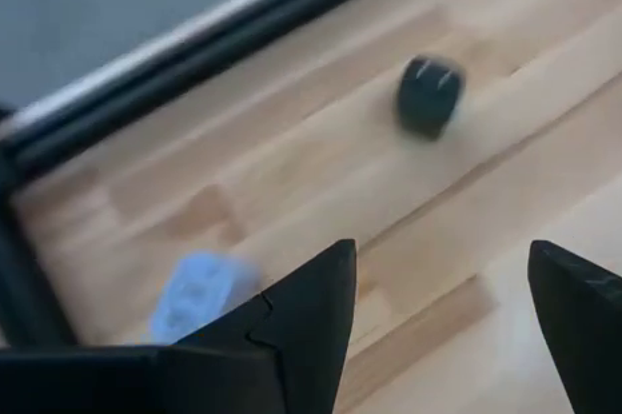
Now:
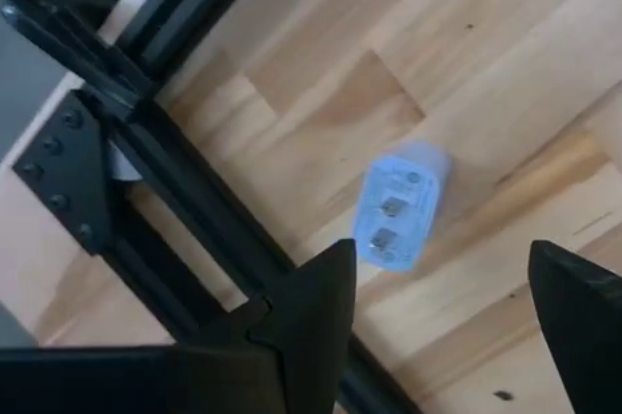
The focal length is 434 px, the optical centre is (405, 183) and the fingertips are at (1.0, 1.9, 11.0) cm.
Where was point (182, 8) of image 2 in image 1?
[69, 130]
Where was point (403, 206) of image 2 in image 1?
[204, 292]
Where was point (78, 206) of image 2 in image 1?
out of view
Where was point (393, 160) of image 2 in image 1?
[209, 258]
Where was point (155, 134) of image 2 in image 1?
out of view
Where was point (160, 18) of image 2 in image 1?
[48, 131]
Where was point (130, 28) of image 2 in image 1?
[14, 136]
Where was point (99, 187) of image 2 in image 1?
out of view
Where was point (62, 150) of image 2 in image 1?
out of view
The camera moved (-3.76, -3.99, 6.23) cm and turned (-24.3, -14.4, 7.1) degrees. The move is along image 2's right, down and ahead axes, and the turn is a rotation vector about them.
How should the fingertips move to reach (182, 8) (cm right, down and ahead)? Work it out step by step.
Same point in image 1: (69, 130)
Lens distortion: small, but there's too little parallax to triangulate reliably
Depth by eye ~ 18.8 cm
Right of the camera = (x - centre x) * depth / focal length = (182 - 405) * 18.8 / 434 = -9.7 cm
Down from the camera = (y - centre y) * depth / focal length = (8 - 183) * 18.8 / 434 = -7.6 cm
From the fingertips = (right, down, depth) - fingertips = (-9.7, -7.6, 18.8) - (1.0, 1.9, 11.0) = (-10.7, -9.5, 7.8) cm
Would the fingertips close on that exact spot? no
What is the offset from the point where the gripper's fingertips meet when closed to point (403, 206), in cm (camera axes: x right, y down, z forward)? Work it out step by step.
Same point in image 1: (204, 292)
Lens distortion: small
Corrected for the turn = (204, 292) rotated by (24.3, 14.4, -7.1) degrees = (331, 119)
Parallax in y = 119 - 206 = -87 px
Pixels from centre = 119 - 183 = -64 px
Depth = (focal length * move down - pixels from centre * move ahead) / parallax = (434 * (-3.99) - (-64) * 6.23) / (-87) = (-1731.66 - (-398.72)) / (-87) = -1332.94 / (-87) = 15.3 cm
Right of the camera = (x - centre x) * depth / focal length = (403 - 405) * 15.3 / 434 = -0.1 cm
Down from the camera = (y - centre y) * depth / focal length = (206 - 183) * 15.3 / 434 = 0.8 cm
From the fingertips = (right, down, depth) - fingertips = (-0.1, 0.8, 15.3) - (1.0, 1.9, 11.0) = (-1.1, -1.1, 4.3) cm
Would the fingertips close on that exact spot? no
